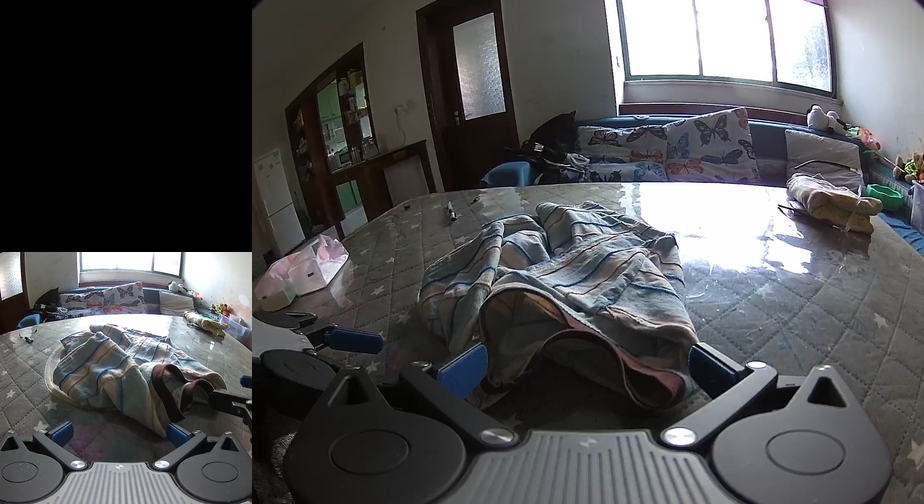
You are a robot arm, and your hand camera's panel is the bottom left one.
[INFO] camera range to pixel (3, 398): 8.1 in
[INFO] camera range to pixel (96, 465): 2.4 in
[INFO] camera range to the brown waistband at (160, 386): 6.9 in
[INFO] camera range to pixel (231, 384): 10.8 in
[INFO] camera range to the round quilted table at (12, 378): 10.0 in
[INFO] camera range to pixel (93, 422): 7.5 in
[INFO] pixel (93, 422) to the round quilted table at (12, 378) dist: 8.9 in
